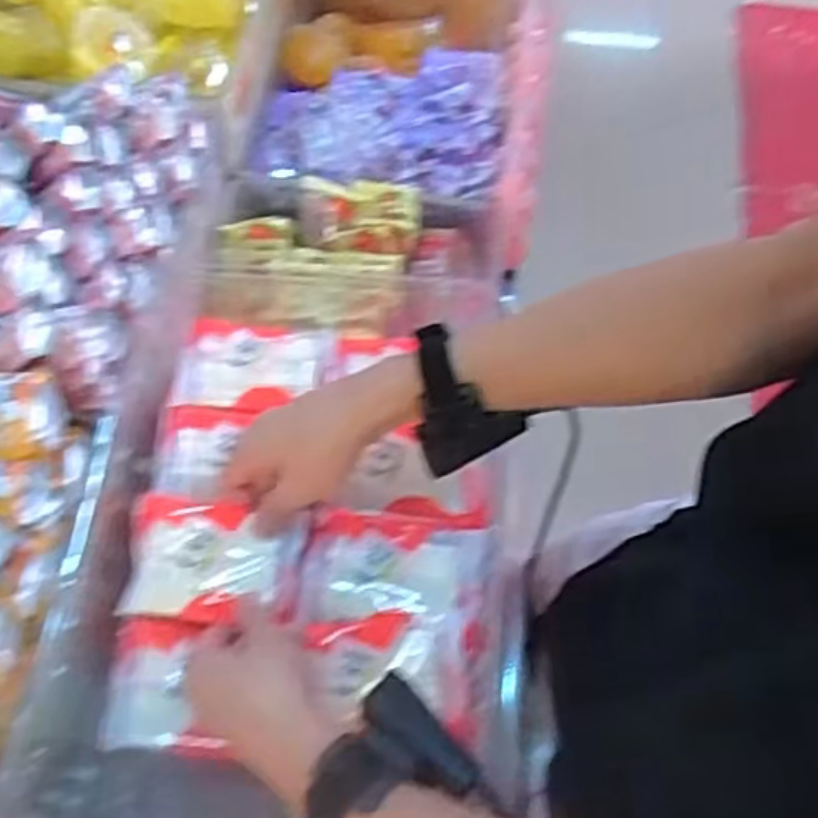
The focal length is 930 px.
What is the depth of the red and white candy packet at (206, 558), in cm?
59.5
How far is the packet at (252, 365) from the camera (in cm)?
67.7
